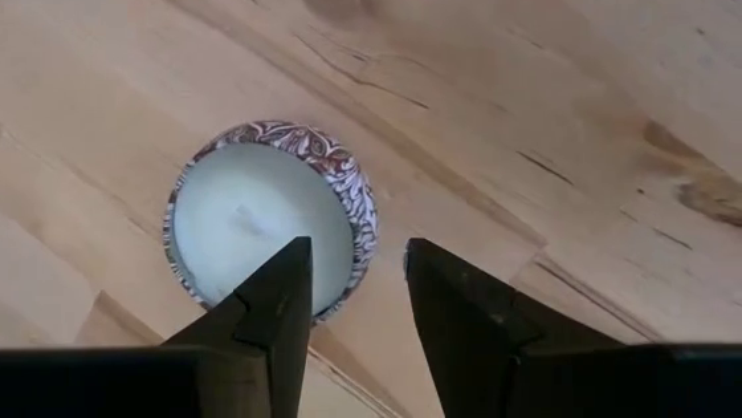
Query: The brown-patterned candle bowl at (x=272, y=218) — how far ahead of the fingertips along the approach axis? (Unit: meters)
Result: Approx. 0.013 m.
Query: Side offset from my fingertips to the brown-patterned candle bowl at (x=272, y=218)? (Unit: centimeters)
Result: Left 2.6 cm.
